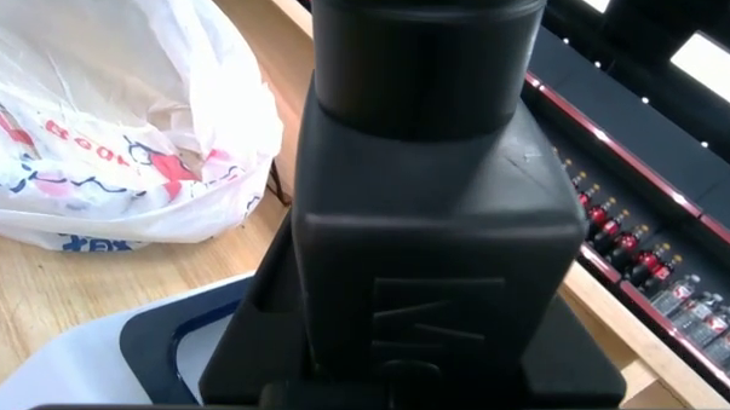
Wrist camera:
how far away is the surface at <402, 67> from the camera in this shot 5.3 centimeters
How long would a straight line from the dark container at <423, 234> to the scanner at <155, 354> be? 9.7 centimeters
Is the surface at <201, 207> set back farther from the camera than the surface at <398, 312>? yep
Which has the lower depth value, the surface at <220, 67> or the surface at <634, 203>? the surface at <220, 67>
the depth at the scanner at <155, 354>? 10.9 centimeters
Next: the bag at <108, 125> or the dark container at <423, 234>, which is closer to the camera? the dark container
